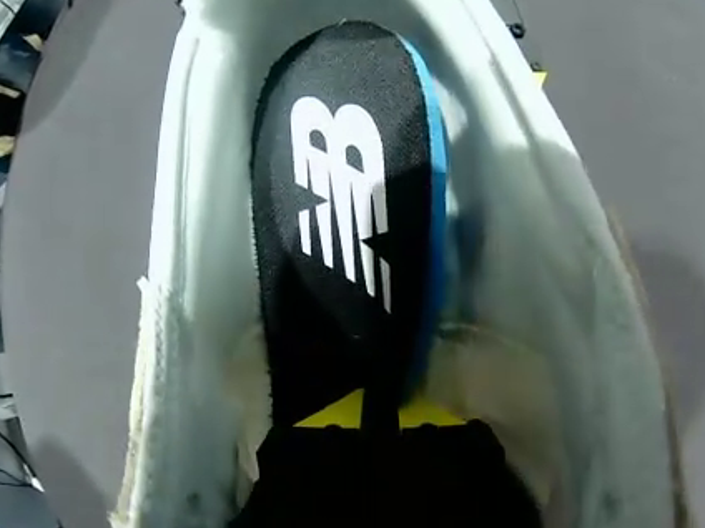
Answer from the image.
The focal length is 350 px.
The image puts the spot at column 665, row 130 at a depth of 11.3 cm.
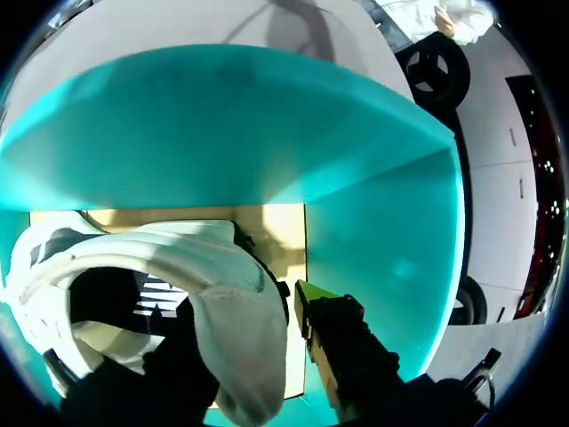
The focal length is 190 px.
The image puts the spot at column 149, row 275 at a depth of 9.2 cm.
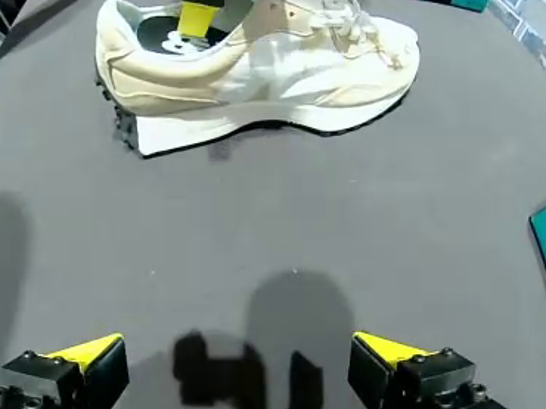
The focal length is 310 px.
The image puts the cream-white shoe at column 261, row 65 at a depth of 19.5 cm.
